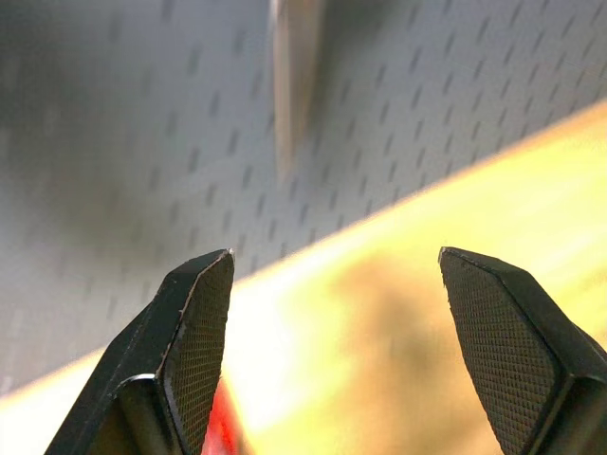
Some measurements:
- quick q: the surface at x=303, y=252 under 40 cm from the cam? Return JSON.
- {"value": true}
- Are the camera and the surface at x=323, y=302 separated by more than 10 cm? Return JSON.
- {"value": true}
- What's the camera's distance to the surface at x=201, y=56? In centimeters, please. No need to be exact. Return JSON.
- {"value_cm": 16}
